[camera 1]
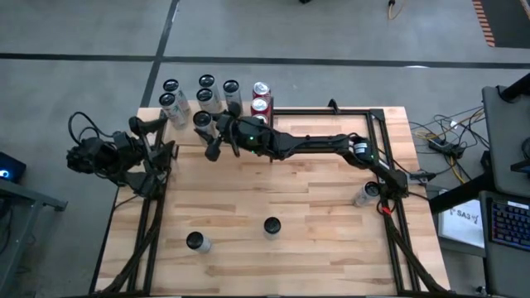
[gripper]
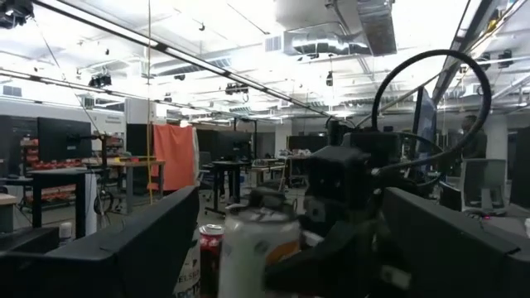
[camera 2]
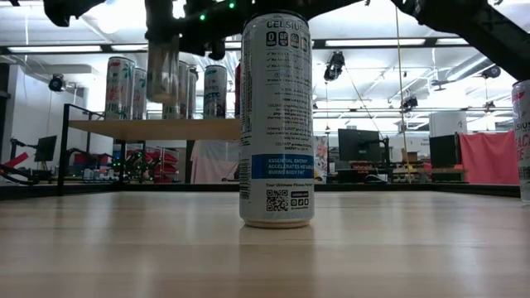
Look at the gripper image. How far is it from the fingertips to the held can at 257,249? 8.1 cm
